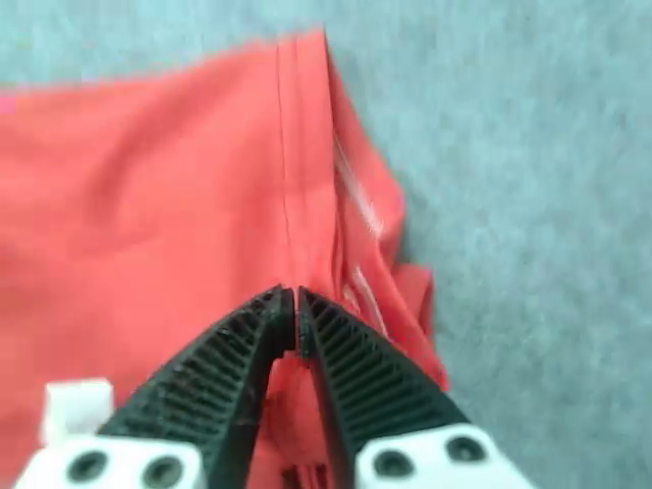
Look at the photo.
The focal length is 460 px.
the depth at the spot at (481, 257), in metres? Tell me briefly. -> 0.175 metres, roughly.
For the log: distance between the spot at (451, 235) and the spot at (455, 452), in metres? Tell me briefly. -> Around 0.109 metres, point to point.
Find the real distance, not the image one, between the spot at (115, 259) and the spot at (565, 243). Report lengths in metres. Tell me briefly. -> It comes to 0.164 metres.
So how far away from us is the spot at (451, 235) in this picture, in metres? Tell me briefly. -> Approximately 0.177 metres.
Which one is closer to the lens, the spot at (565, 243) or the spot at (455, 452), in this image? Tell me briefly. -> The closer one is the spot at (455, 452).
